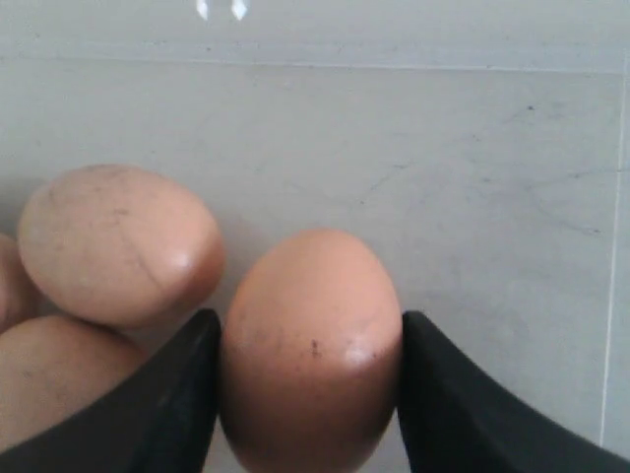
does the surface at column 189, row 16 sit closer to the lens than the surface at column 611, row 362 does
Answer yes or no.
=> No
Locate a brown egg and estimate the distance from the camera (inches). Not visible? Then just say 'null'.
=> column 310, row 356, 3.5 inches
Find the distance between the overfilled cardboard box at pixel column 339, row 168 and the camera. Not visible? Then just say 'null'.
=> null
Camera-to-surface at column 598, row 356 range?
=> About 4.7 inches
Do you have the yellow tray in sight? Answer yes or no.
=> No
